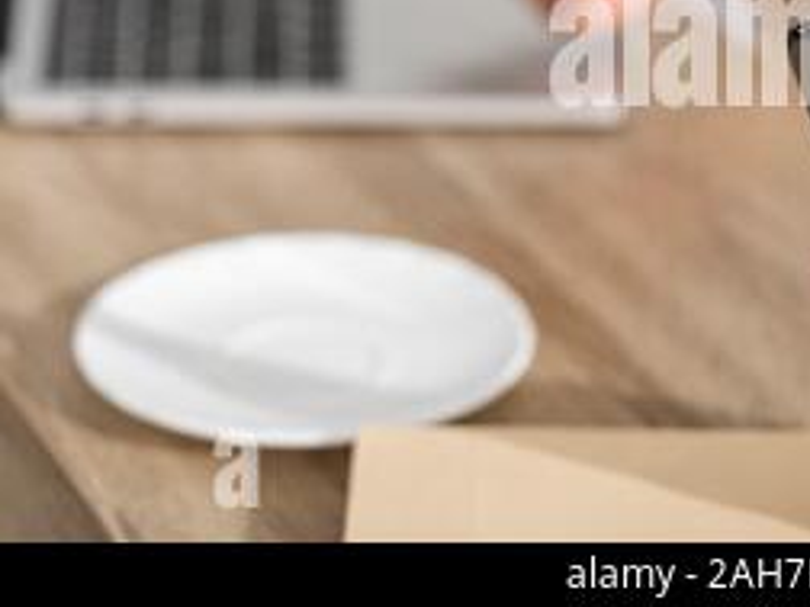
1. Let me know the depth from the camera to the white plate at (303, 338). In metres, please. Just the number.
1.37
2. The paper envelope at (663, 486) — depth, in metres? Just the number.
1.30
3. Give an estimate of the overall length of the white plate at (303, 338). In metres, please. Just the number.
0.15
